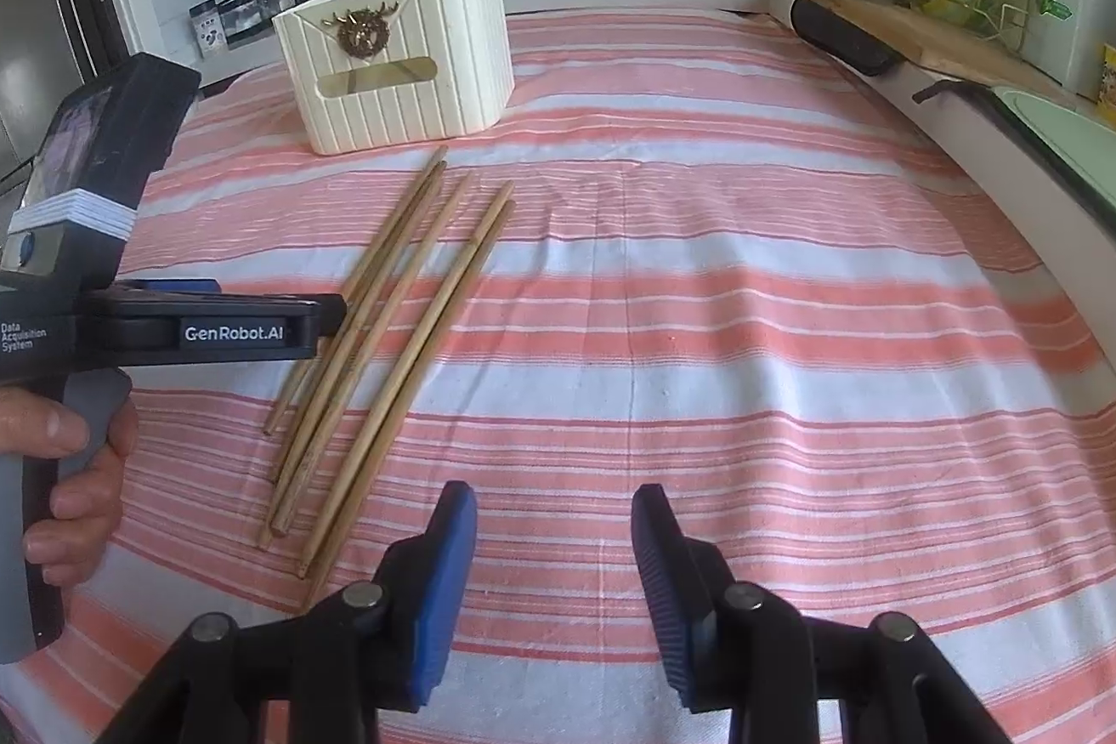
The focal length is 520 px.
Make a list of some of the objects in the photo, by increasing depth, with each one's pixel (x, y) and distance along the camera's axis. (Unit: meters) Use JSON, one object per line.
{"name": "wooden chopstick", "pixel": [348, 511], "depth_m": 0.164}
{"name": "wooden chopstick", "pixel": [339, 400], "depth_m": 0.195}
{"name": "wooden chopstick", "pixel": [422, 333], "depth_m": 0.218}

